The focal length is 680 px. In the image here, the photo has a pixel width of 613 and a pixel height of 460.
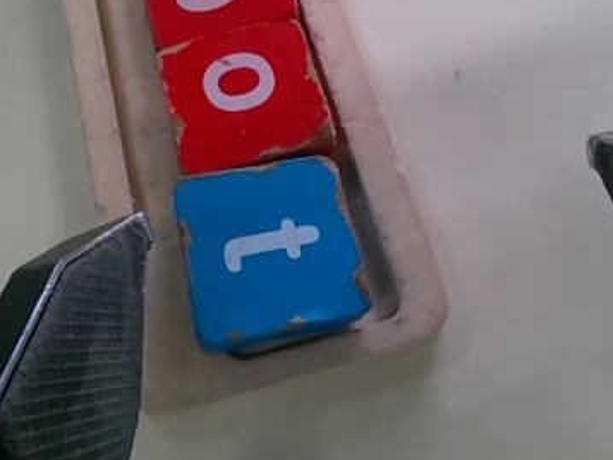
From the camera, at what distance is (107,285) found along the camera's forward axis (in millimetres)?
88

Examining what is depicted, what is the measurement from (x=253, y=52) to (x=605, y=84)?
0.256 ft

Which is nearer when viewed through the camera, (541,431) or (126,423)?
(126,423)

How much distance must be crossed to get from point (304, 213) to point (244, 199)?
0.037 feet

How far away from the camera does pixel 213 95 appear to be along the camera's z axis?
0.132 meters

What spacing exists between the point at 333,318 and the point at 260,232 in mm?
20

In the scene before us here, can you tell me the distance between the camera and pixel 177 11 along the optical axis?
0.456 feet

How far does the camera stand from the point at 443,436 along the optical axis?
12.0cm

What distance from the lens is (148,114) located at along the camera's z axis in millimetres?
137

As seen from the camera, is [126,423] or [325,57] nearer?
[126,423]

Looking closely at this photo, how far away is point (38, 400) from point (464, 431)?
0.077 m

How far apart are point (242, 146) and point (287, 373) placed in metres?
0.042

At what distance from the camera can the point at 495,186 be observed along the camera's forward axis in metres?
0.138

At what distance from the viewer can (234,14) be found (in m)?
0.139

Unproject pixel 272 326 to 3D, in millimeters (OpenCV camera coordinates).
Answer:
(-6, 16, 116)

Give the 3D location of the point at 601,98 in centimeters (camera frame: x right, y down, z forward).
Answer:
(6.5, -2.9, 14.6)

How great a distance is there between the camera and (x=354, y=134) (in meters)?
0.136

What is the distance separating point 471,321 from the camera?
0.418ft

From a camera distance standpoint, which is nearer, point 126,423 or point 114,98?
point 126,423

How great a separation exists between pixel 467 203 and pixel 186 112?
0.192 feet

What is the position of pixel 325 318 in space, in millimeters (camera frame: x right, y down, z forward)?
(3, 15, 117)
